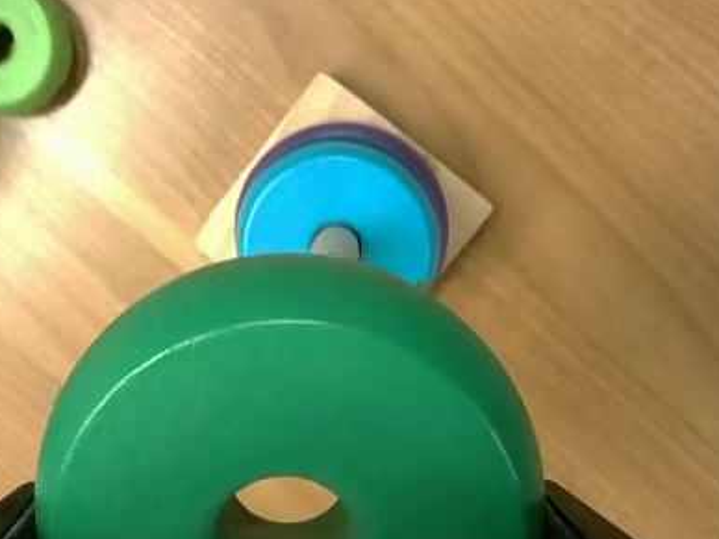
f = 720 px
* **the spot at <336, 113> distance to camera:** 0.270 m
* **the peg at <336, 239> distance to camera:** 0.214 m
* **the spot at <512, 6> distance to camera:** 0.283 m
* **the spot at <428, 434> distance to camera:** 0.078 m
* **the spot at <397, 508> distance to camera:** 0.080 m
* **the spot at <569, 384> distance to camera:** 0.311 m
